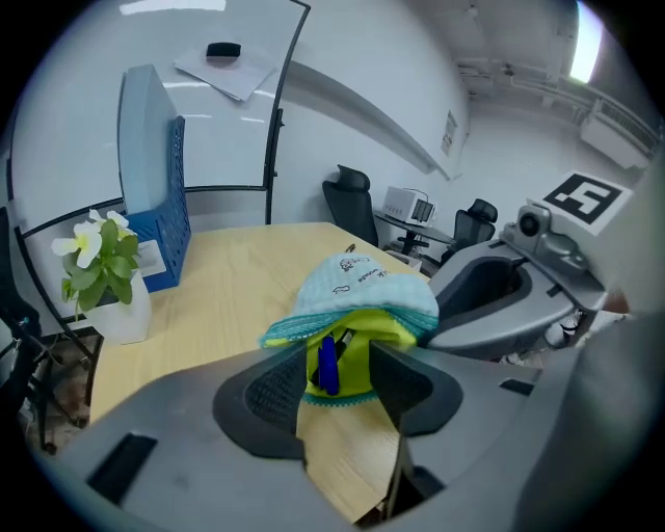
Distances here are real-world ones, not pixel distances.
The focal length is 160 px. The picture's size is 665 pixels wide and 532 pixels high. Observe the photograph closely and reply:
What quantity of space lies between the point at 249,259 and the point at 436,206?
1483mm

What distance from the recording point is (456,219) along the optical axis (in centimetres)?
137.4

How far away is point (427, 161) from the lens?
1.579 meters

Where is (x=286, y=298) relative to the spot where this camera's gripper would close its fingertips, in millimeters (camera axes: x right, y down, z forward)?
(-81, -4, 118)

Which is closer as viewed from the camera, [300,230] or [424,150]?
[300,230]

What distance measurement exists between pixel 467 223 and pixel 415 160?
90.3 centimetres

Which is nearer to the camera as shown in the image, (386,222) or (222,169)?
(222,169)

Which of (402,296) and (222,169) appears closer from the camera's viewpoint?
(402,296)

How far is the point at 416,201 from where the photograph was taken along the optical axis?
3.453ft

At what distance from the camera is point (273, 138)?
18.83 inches

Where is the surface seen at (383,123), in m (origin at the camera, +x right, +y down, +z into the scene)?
(0.390, -1.132, 0.958)

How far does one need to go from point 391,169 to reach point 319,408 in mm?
1720

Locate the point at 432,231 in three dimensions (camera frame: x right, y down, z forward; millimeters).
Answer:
(853, -303, 1222)

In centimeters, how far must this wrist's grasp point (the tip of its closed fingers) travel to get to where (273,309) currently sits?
13.3

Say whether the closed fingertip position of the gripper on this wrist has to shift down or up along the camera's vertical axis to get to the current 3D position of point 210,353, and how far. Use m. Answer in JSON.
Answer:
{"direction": "down", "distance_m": 0.042}

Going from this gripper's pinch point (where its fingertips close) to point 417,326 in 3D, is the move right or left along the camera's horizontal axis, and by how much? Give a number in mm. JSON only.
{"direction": "right", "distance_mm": 42}

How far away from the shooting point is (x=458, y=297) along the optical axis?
0.311 ft

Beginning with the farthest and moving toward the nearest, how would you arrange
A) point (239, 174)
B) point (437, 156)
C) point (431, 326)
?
point (437, 156) > point (239, 174) > point (431, 326)

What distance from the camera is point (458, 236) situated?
4.588 feet

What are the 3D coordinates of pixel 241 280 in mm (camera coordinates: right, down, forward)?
(-158, 24, 244)

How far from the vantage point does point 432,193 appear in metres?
2.036

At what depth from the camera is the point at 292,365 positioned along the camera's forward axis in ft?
0.231

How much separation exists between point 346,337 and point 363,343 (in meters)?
0.015

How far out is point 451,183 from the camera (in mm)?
2084

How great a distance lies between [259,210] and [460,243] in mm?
1878

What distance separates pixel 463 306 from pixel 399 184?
5.893 feet

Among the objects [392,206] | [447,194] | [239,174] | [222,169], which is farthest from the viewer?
[447,194]
